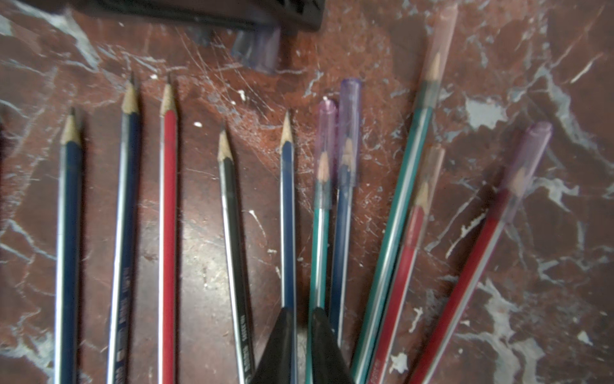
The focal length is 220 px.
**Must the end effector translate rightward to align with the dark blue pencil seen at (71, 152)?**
no

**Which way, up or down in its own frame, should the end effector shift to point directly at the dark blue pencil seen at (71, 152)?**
up

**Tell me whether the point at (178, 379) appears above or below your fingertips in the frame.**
below

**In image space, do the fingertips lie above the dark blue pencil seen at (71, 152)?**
no

